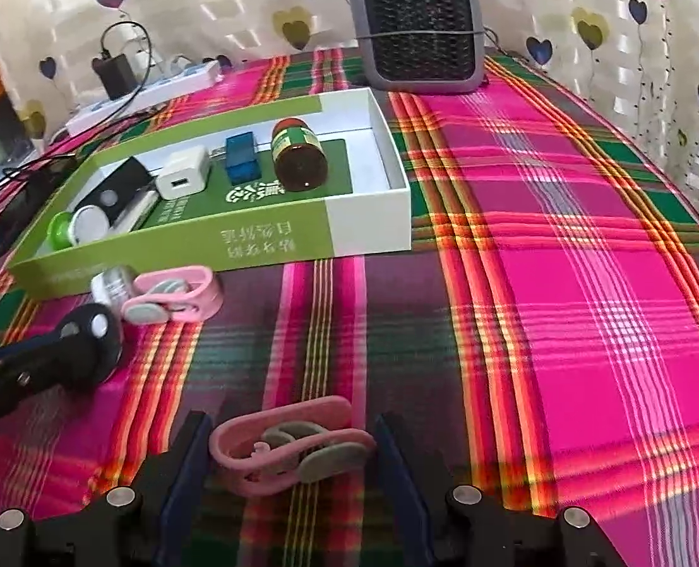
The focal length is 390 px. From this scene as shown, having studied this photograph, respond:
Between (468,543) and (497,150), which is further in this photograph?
(497,150)

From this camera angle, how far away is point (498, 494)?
10.7 centimetres

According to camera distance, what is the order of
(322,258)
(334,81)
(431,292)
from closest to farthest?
(431,292)
(322,258)
(334,81)

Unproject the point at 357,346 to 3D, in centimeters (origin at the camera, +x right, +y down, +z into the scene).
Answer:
(0.3, 2.5, 15.4)

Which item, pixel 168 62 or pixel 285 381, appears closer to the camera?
pixel 285 381

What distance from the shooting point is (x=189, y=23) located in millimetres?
467

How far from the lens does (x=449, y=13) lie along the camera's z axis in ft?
0.897

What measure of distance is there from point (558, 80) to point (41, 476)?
2.526ft

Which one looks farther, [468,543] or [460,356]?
[460,356]

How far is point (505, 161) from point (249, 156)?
0.558 ft

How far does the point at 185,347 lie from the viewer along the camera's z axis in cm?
16.1

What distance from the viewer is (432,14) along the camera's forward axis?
10.87 inches

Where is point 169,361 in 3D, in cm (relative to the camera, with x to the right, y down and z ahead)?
(-7.9, 3.4, 15.6)

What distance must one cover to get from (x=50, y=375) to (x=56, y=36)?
0.676 meters

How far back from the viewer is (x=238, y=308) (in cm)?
17.4

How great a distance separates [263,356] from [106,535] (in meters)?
0.106

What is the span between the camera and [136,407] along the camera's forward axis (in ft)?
0.461

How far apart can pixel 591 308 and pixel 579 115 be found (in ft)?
0.844

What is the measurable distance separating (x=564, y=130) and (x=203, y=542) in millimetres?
364

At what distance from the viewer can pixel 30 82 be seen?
415 millimetres

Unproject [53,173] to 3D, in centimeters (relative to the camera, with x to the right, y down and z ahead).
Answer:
(-32.3, -13.5, 33.0)

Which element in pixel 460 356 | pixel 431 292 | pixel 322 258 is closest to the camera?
pixel 460 356

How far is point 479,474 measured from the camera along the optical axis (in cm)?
11.3
